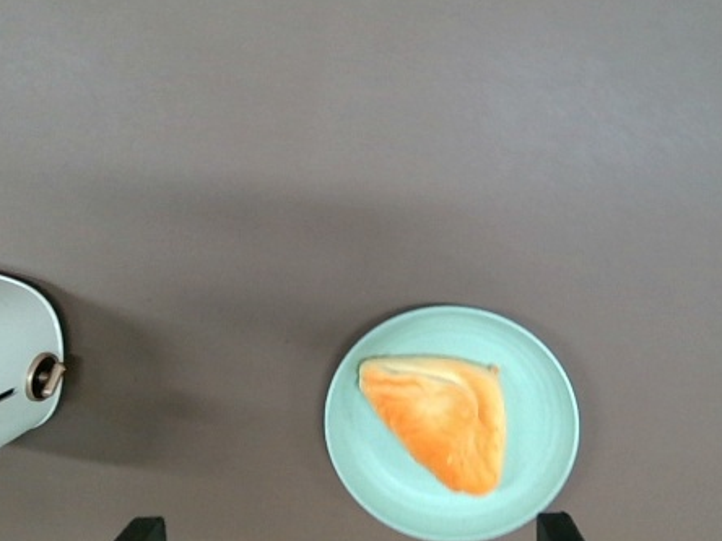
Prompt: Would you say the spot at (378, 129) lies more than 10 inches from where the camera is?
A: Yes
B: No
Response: A: Yes

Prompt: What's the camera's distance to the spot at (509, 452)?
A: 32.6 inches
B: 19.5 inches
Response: B: 19.5 inches

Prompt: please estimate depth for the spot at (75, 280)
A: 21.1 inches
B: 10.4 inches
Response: A: 21.1 inches

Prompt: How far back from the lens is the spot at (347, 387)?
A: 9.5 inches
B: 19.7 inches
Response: B: 19.7 inches

